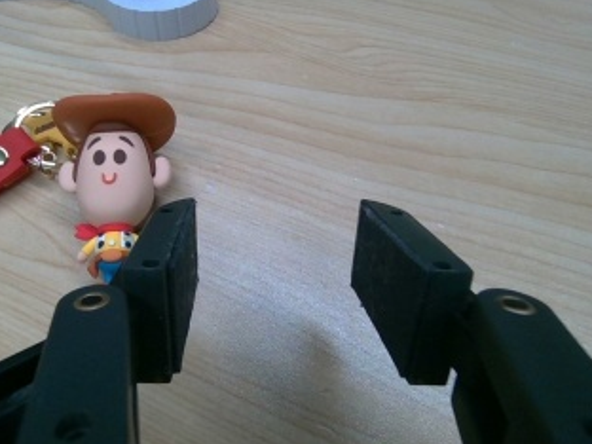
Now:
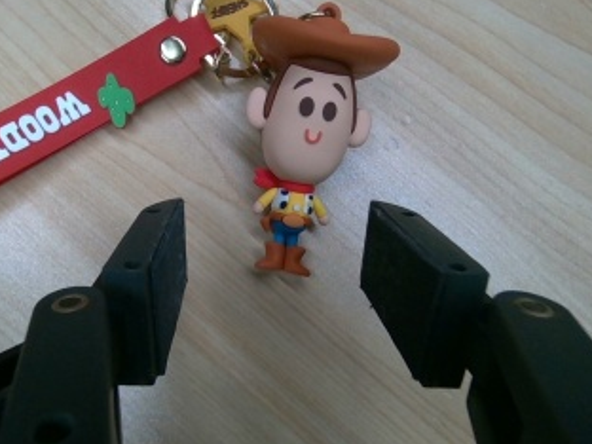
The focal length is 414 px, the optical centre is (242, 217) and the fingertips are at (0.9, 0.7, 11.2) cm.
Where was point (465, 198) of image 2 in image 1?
[287, 211]
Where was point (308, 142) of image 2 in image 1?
[106, 183]
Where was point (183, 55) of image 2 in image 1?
[6, 159]
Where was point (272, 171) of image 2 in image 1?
[90, 223]
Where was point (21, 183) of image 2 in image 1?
out of view
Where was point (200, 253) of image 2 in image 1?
[36, 321]
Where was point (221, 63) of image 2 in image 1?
[45, 161]
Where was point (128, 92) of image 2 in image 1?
out of view
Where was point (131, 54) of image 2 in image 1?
out of view
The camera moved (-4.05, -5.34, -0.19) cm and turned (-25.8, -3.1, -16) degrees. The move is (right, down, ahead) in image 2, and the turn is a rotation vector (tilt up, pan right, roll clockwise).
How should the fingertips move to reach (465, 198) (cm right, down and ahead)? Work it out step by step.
In image 1: (287, 211)
Lens distortion: small
Without the rotation = (287, 211) rotated by (25.8, 3.1, 16) degrees = (344, 30)
Disparity in y = 30 - 198 = -168 px
Pixels from centre = 30 - 217 = -187 px
Depth = (focal length * move down - pixels from centre * move ahead) / disparity = (414 * (-5.34) - (-187) * (-0.19)) / (-168) = (-2210.76 - 35.53) / (-168) = -2246.29 / (-168) = 13.4 cm
Right of the camera = (x - centre x) * depth / focal length = (465 - 242) * 13.4 / 414 = 7.2 cm
Down from the camera = (y - centre y) * depth / focal length = (198 - 217) * 13.4 / 414 = -0.6 cm
Offset = (right, down, depth) - fingertips = (7.2, -0.6, 13.4) - (0.9, 0.7, 11.2) = (6.3, -1.3, 2.2) cm
Would the fingertips close on that exact spot? no
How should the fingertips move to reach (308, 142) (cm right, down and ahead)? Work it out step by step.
In image 1: (106, 183)
Lens distortion: small
Without the rotation = (106, 183) rotated by (25.8, 3.1, 16) degrees = (155, -64)
Disparity in y = -64 - 142 = -206 px
Pixels from centre = -64 - 217 = -281 px
Depth = (focal length * move down - pixels from centre * move ahead) / disparity = (414 * (-5.34) - (-281) * (-0.19)) / (-206) = (-2210.76 - 53.39) / (-206) = -2264.15 / (-206) = 11.0 cm
Right of the camera = (x - centre x) * depth / focal length = (308 - 242) * 11.0 / 414 = 1.8 cm
Down from the camera = (y - centre y) * depth / focal length = (142 - 217) * 11.0 / 414 = -2.0 cm
Offset = (right, down, depth) - fingertips = (1.8, -2.0, 11.0) - (0.9, 0.7, 11.2) = (0.9, -2.7, -0.2) cm
Would the fingertips close on that exact spot? no
